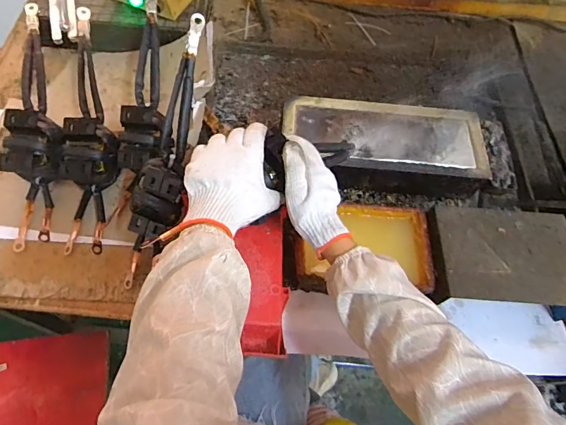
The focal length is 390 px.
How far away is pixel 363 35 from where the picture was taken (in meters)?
0.910

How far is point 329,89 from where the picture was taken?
31.69 inches

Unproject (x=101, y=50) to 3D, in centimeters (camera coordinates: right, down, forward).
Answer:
(-37.8, -33.7, 79.4)

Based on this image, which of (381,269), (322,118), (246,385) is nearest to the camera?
(381,269)

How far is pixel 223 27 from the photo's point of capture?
2.918 ft

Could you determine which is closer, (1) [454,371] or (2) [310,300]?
(1) [454,371]

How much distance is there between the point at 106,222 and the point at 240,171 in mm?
345

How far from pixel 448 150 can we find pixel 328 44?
0.389m

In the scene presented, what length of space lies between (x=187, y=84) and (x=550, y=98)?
2.481ft

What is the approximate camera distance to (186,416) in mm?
263

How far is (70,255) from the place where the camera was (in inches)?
24.48

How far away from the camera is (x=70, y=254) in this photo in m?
0.622

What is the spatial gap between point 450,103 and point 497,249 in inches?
13.61

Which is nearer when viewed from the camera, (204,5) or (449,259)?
(449,259)

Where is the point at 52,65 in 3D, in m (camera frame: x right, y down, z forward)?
(-0.482, -0.306, 0.791)

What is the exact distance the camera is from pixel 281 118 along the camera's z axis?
26.48 inches

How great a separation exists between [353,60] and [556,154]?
440mm

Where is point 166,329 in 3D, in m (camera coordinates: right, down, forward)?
(-0.089, 0.089, 0.297)

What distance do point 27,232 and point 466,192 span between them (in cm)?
73.6

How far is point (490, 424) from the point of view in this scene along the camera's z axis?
322mm

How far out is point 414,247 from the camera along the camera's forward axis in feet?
2.008

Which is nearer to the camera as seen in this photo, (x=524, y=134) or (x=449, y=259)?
(x=449, y=259)

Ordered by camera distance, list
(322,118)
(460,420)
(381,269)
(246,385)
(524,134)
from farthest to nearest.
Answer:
(524,134) > (322,118) > (246,385) > (381,269) > (460,420)
